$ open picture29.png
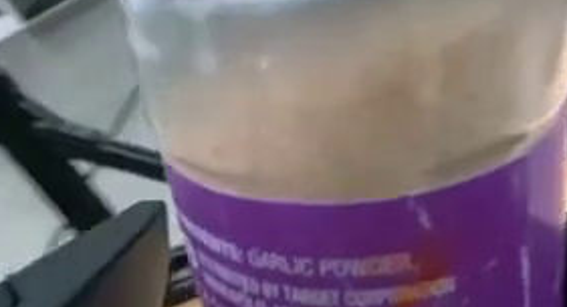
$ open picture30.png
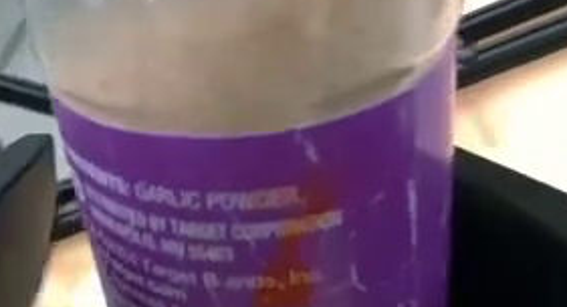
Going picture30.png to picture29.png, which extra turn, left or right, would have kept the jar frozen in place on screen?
right

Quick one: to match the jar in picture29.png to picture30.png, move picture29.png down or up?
up

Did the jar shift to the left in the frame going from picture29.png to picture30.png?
yes

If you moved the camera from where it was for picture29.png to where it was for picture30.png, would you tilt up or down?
down

